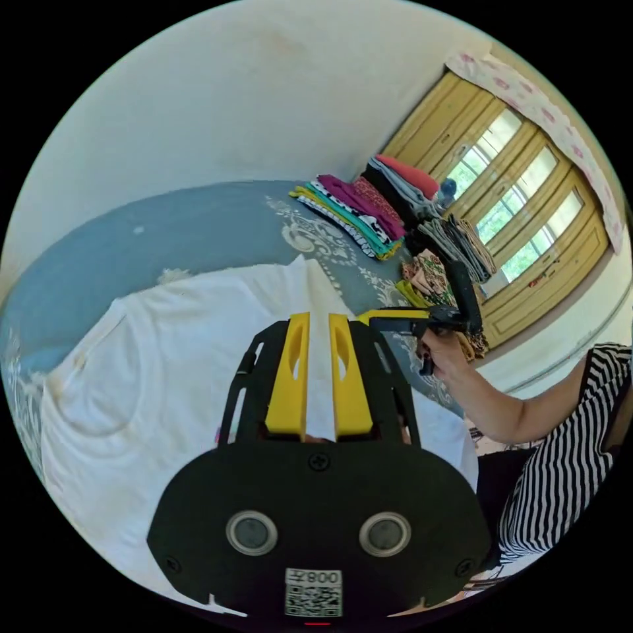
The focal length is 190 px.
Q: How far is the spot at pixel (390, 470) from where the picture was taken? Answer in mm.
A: The depth is 43 mm.
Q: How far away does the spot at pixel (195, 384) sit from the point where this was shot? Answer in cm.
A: Roughly 18.7 cm.
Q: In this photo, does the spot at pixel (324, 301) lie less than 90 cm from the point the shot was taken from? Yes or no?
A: yes
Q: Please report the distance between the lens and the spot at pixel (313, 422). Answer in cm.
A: 22.8 cm from the camera.
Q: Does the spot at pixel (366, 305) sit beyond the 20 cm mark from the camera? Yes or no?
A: yes
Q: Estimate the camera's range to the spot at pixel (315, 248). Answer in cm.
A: It's roughly 47.2 cm from the lens.
